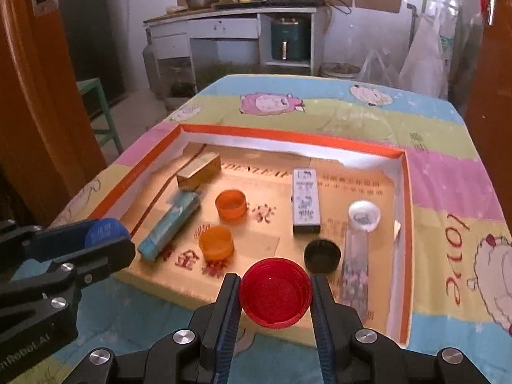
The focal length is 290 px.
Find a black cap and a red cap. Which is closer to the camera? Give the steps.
Black cap: at (323, 255), depth ≈ 22.7 cm
Red cap: at (274, 288), depth ≈ 11.5 cm
Depths: 11.5 < 22.7
Closer to the camera: red cap
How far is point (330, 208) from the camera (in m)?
0.276
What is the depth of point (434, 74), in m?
1.118
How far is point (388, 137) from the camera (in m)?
0.391
